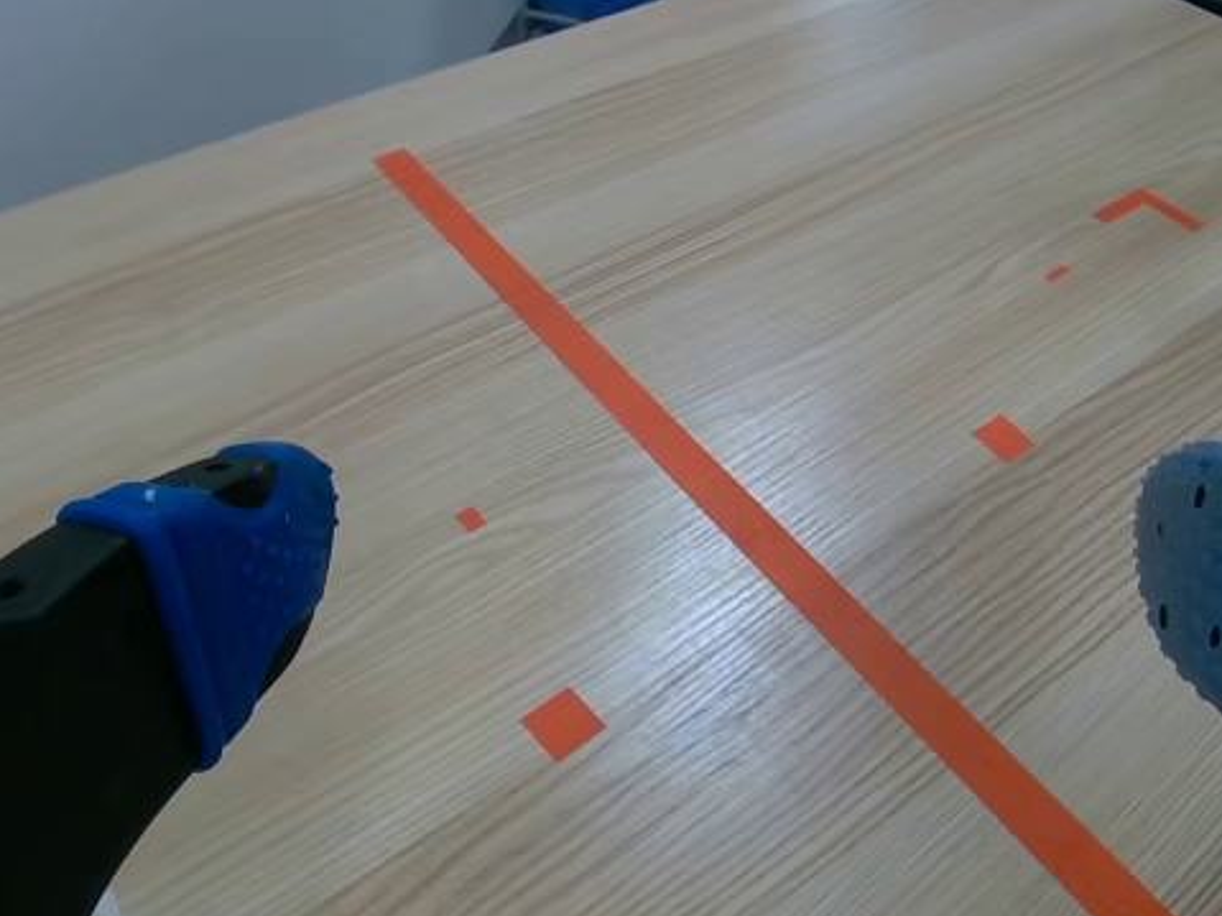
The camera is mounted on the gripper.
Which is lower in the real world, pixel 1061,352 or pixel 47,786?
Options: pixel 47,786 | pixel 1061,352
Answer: pixel 1061,352
